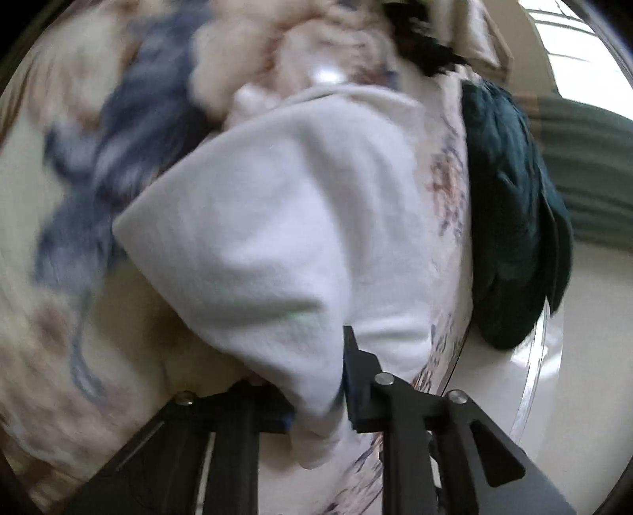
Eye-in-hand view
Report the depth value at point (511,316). 637 mm
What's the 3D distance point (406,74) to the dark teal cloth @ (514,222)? 396 mm
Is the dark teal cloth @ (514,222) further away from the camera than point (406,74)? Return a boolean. true
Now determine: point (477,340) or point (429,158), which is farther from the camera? point (477,340)
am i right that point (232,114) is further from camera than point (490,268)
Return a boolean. false
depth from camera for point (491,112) 419 mm
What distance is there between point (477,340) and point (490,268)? 496 mm
